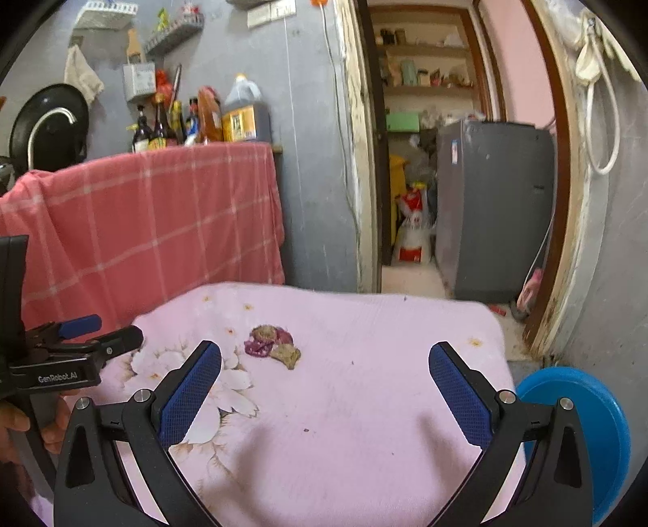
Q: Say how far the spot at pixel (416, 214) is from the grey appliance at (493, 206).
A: roughly 64.0 cm
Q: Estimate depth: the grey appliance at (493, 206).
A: roughly 83.5 cm
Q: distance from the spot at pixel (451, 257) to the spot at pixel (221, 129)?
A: roughly 110.4 cm
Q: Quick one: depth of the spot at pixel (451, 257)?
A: roughly 110.1 cm
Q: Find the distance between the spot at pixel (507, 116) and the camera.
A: roughly 105.8 cm
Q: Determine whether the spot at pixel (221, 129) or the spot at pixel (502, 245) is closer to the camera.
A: the spot at pixel (221, 129)
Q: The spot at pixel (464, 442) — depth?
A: roughly 11.5 cm
